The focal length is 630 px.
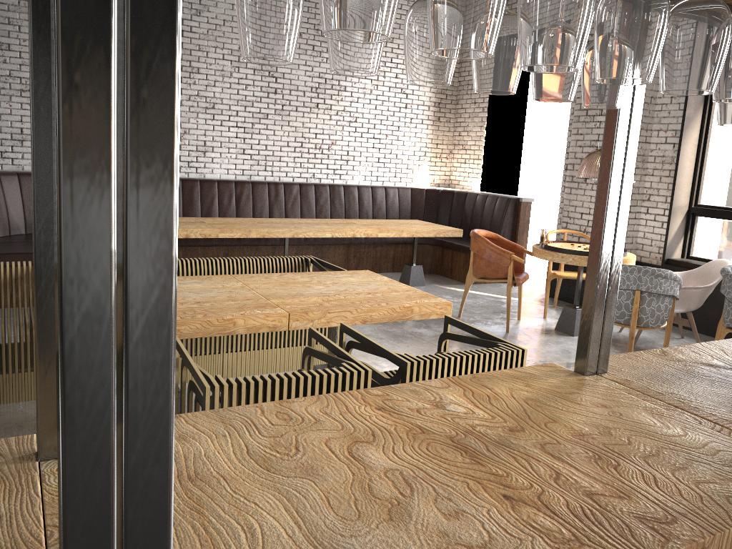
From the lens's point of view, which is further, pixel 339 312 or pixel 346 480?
pixel 339 312

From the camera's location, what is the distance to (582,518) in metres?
0.94

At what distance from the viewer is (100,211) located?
0.44m

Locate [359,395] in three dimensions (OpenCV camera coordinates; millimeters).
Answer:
(-15, 288, 1363)

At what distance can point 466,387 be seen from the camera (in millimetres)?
1457

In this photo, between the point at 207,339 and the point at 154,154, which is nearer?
the point at 154,154

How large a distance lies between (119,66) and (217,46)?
8146mm

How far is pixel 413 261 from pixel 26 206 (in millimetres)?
4395

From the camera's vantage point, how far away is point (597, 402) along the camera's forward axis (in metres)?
1.42

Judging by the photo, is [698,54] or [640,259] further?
[640,259]

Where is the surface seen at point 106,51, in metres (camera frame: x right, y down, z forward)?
(-0.17, -0.14, 0.43)

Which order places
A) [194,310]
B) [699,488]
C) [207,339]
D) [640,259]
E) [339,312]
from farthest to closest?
[640,259] → [207,339] → [339,312] → [194,310] → [699,488]

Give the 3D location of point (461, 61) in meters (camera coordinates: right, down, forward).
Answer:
(1.47, -3.07, 9.75)

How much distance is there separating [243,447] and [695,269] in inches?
236

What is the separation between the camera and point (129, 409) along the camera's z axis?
1.56 feet

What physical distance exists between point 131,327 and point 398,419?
2.83 ft

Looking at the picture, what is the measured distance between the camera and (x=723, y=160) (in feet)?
21.3

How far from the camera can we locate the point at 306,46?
855 cm

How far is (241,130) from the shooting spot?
8.33 meters

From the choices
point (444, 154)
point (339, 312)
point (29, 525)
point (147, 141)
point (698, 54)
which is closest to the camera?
point (147, 141)

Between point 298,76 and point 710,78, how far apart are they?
807 centimetres

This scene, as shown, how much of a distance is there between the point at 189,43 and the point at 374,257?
3553 millimetres

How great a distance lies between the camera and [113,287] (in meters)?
0.45
